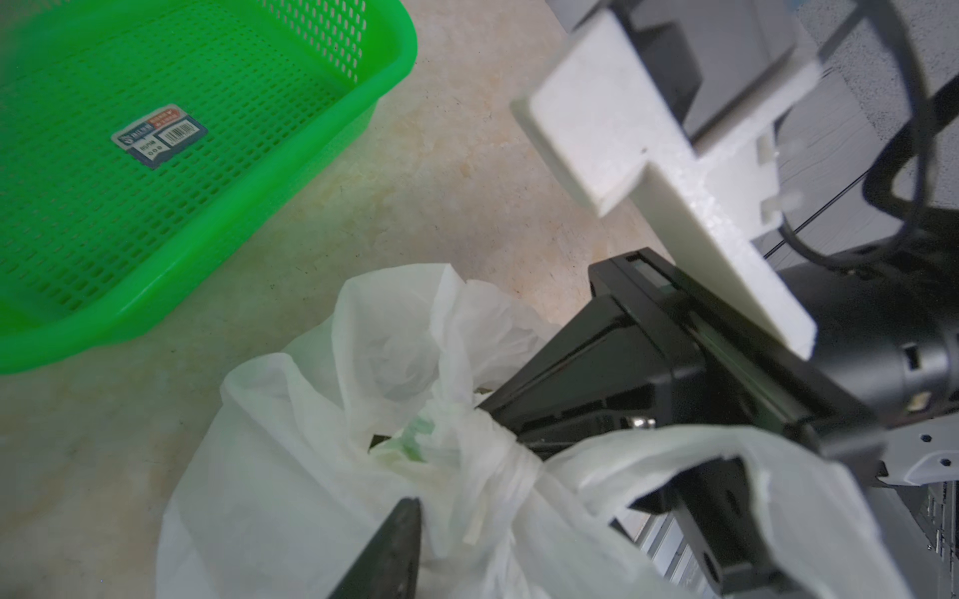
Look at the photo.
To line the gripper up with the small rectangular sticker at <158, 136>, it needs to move 268 mm left.
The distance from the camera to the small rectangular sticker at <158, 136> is 271 mm.
